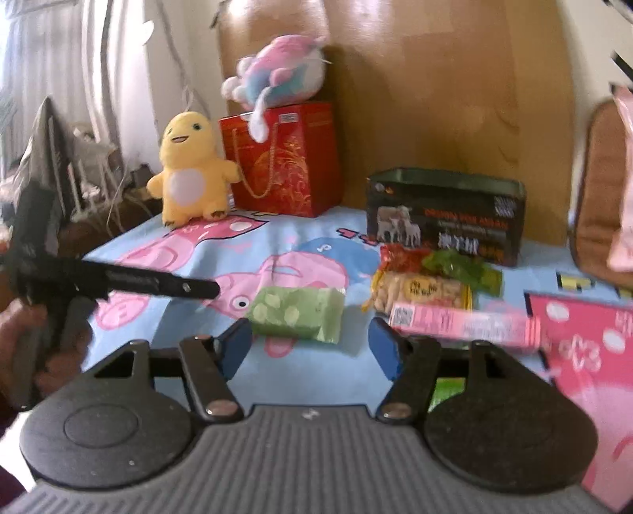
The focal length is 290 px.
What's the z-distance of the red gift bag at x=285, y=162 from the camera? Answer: about 47.3cm
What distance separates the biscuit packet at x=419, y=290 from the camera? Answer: about 22.3cm
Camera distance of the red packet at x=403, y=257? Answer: about 29.9cm
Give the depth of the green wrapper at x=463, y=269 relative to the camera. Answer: about 25.6cm
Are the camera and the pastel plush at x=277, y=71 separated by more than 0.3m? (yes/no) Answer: yes
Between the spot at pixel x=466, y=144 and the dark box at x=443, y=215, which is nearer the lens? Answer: the dark box at x=443, y=215
